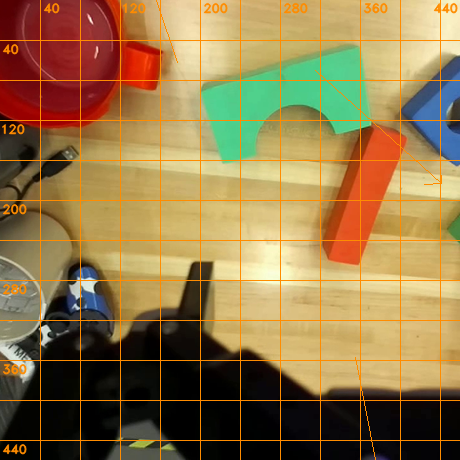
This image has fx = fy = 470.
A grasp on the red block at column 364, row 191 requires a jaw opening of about 1.9 inches.
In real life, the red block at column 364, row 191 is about 5.9 inches long.
